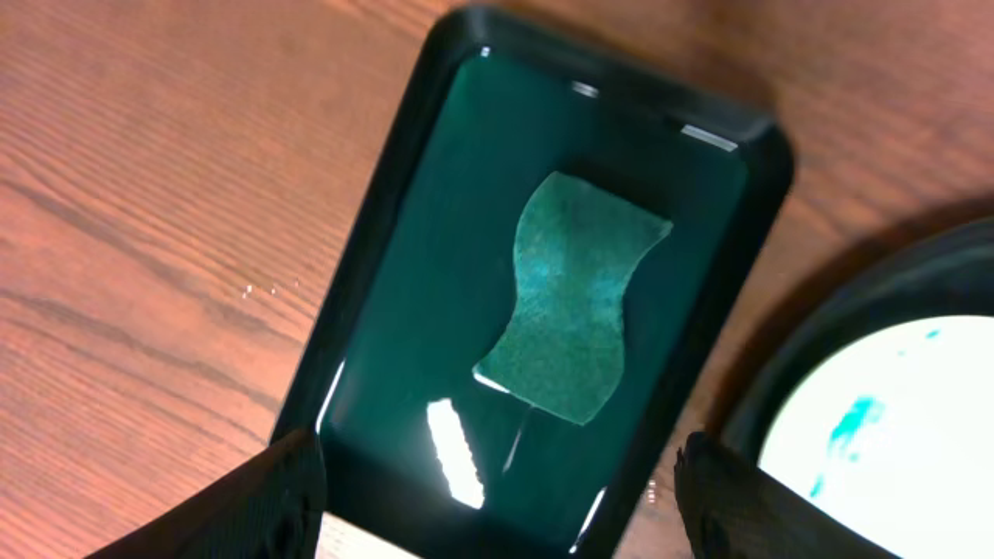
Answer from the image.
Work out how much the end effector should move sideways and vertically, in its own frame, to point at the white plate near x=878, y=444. right by 7.9 inches / down by 4.8 inches
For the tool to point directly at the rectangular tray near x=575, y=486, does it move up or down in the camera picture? down
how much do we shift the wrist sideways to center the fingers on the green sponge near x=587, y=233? right by 1.7 inches
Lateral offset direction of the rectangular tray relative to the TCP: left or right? right
